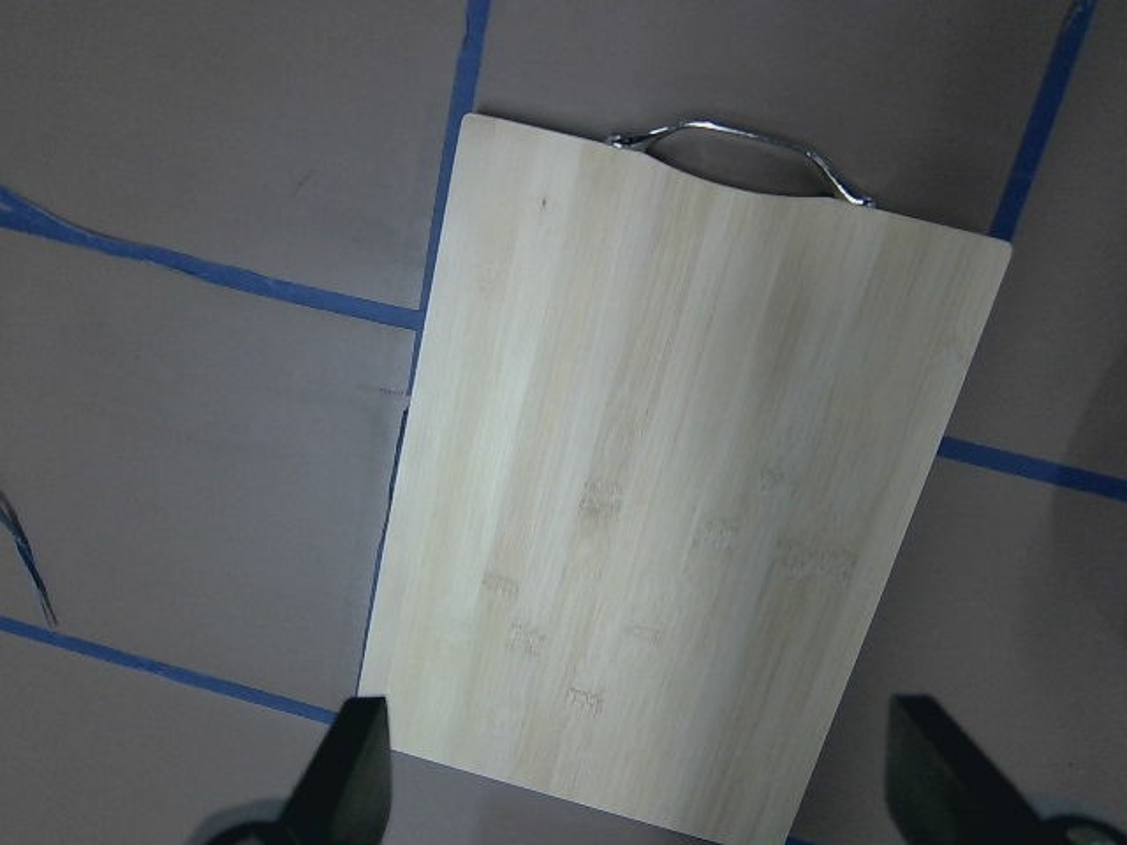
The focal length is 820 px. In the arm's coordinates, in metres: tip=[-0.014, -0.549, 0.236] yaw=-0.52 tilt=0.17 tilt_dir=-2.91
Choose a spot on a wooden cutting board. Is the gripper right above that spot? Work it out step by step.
Wooden cutting board: at (687, 477)
Going straight down, the gripper lands at: (658, 435)
Offset right in the image ≈ 0.014 m
Offset up in the image ≈ -0.021 m
Image right, in the arm's axes = (cos(yaw), sin(yaw)) = (cos(-0.52), sin(-0.52)) = (0.868, -0.497)
Image up, in the arm's axes = (-sin(yaw), cos(yaw)) = (0.497, 0.868)
Move = offset right × image right + offset up × image up = 0.014 × (0.868, -0.497) + (-0.021) × (0.497, 0.868) = (0.002, -0.025) m
New position = tip + move = (-0.014, -0.549) + (0.002, -0.025) = (-0.012, -0.574) m
Length of the move = √(0.002² + (-0.025)²) = 0.025 m
Lined up (within 0.02 m)? 0.025 ≥ 0.02, so no
